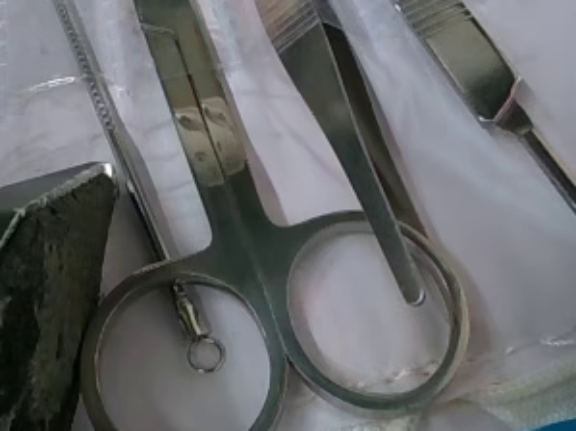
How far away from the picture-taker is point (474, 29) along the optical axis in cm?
11.4

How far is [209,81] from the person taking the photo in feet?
0.384

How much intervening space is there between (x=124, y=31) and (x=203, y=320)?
5.4cm

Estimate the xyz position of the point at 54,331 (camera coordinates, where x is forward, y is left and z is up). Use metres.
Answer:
(0.082, 0.024, -0.012)

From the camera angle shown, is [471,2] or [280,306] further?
[471,2]

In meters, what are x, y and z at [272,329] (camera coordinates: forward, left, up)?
(0.094, 0.002, -0.014)

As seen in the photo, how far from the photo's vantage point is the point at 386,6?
12.2 cm

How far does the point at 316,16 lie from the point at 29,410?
0.075 meters

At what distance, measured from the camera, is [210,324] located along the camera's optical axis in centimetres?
9.6

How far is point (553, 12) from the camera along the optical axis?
11.7 centimetres

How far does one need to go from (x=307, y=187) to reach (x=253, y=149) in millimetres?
10

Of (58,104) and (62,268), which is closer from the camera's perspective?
(62,268)

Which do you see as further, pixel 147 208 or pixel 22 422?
pixel 147 208

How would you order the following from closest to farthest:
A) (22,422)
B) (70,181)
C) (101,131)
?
(22,422), (70,181), (101,131)

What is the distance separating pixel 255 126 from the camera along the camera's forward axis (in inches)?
4.41

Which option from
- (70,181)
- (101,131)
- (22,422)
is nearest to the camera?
(22,422)

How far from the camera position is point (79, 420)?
8.8 cm

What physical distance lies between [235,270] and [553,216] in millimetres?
42

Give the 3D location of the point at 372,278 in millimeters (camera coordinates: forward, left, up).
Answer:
(98, -11, -8)

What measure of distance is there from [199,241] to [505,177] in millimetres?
42

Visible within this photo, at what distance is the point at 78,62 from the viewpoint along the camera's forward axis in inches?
4.79

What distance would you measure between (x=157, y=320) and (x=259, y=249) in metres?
0.016

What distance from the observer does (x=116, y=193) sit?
0.104 metres
